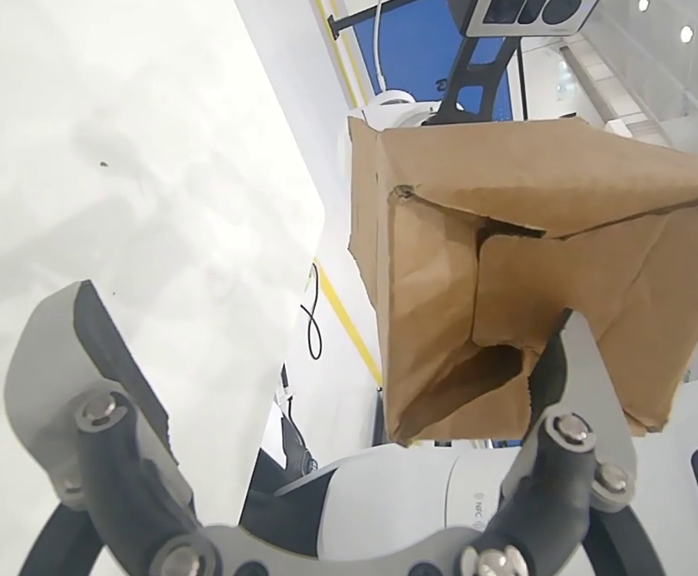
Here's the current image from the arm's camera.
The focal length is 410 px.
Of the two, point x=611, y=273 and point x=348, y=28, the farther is point x=348, y=28.
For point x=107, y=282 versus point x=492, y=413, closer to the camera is point x=492, y=413.
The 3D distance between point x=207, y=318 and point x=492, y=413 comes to 35.9 centimetres.
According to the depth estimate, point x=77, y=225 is 29.9 centimetres from the camera.
